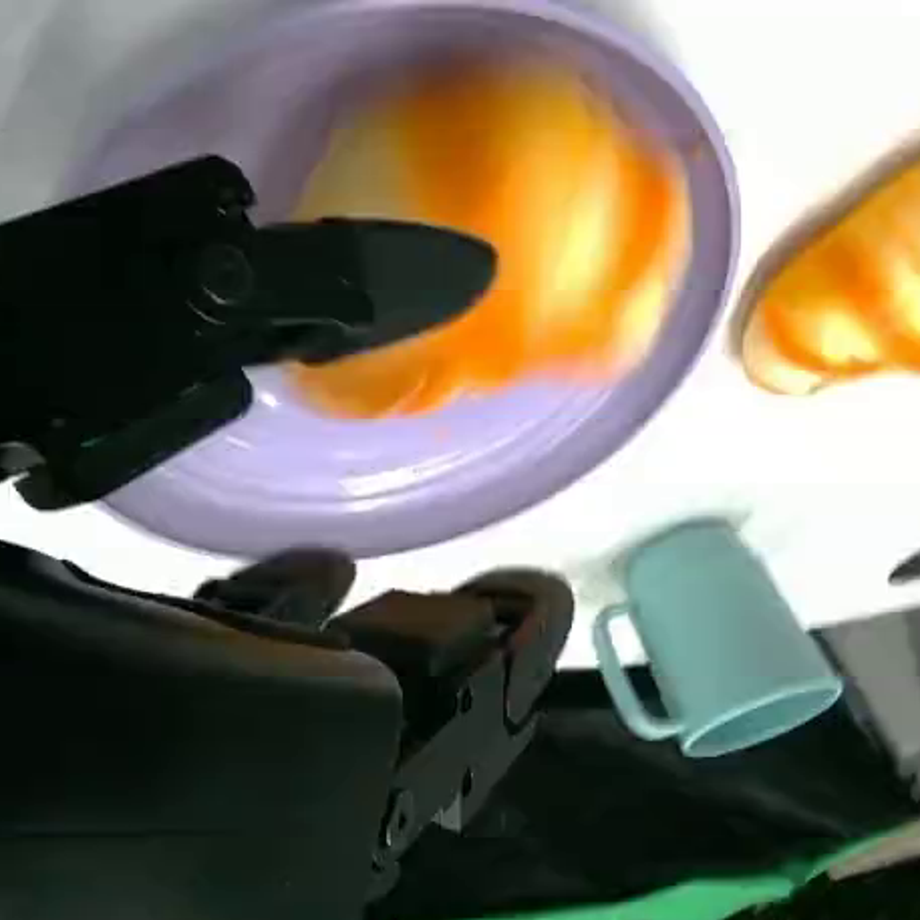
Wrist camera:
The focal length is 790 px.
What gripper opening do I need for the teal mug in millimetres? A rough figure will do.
93 mm
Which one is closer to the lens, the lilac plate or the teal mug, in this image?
the lilac plate
